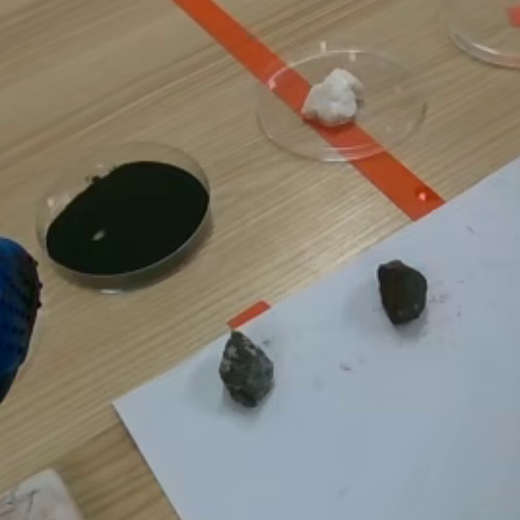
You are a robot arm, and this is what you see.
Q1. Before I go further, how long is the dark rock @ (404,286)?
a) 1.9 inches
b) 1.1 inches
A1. b) 1.1 inches

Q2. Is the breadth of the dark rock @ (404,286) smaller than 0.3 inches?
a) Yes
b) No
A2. b) No

